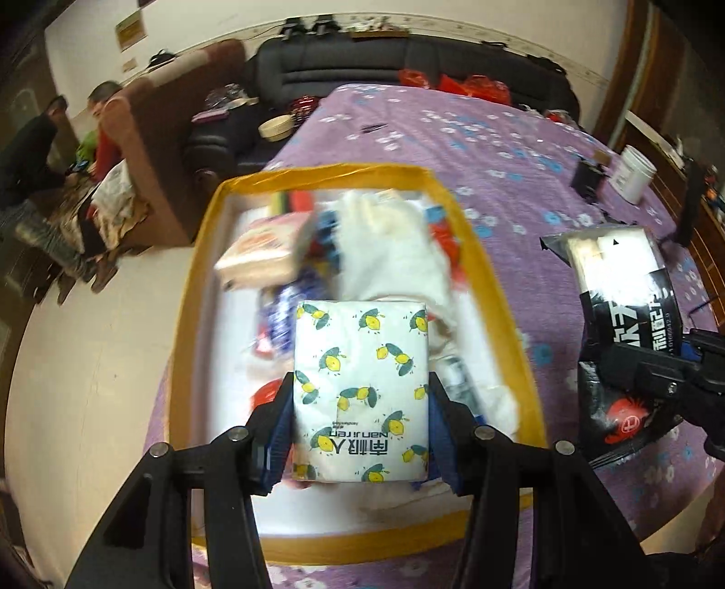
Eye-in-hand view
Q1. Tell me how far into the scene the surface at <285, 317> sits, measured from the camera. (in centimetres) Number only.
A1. 16.6

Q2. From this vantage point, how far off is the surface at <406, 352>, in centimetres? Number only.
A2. 10.5

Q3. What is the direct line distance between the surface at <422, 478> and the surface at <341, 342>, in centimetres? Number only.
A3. 6.2

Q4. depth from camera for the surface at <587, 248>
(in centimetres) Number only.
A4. 10.2

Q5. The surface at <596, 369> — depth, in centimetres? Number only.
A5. 9.1

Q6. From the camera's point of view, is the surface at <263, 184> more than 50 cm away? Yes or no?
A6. no

